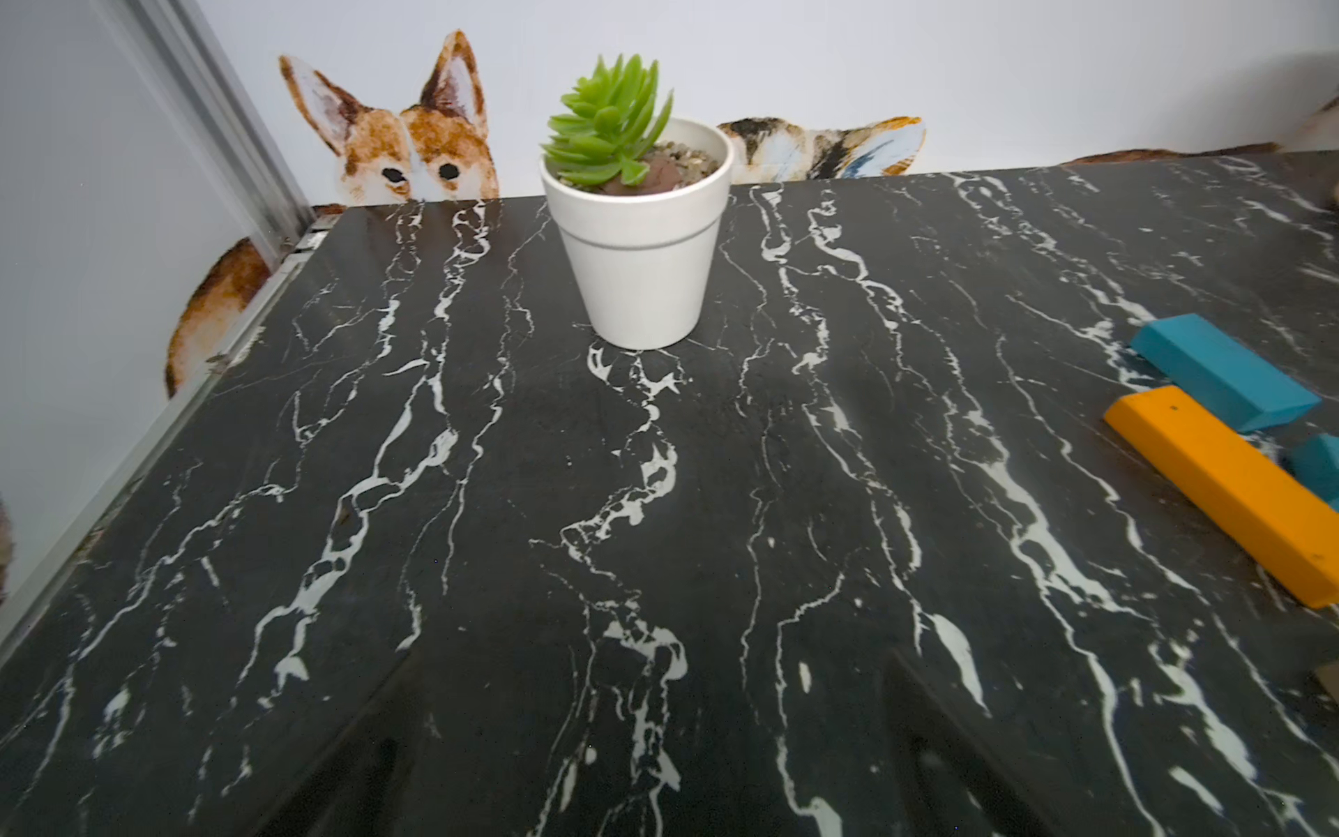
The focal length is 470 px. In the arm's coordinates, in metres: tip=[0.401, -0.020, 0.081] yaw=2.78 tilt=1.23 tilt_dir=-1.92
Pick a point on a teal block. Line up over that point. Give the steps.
Teal block: pixel (1206, 358)
Going straight down, the gripper lands at: (661, 747)
Gap right in the image: about 0.261 m
Gap up in the image: about 0.140 m
Image right, in the arm's axes = (cos(yaw), sin(yaw)) = (cos(2.78), sin(2.78)) = (-0.935, 0.354)
Image up, in the arm's axes = (-sin(yaw), cos(yaw)) = (-0.354, -0.935)
Move = gap right * image right + gap up * image up = 0.261 * (-0.935, 0.354) + 0.140 * (-0.354, -0.935) = (-0.294, -0.039) m
Target = tip + move = (0.401, -0.020) + (-0.294, -0.039) = (0.107, -0.059) m
Distance to move = sqrt((-0.294)^2 + (-0.039)^2) = 0.297 m
Lined up before moving (within 0.02 m)? 0.297 >= 0.02, so no
